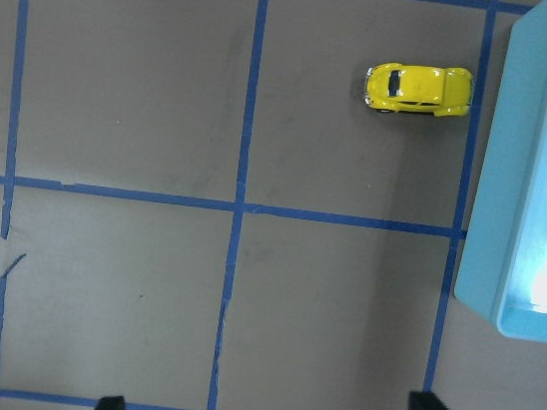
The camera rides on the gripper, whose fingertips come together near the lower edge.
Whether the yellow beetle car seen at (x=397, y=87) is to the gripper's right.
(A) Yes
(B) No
(A) Yes

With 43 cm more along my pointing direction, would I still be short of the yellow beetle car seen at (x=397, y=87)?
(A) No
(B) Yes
(A) No

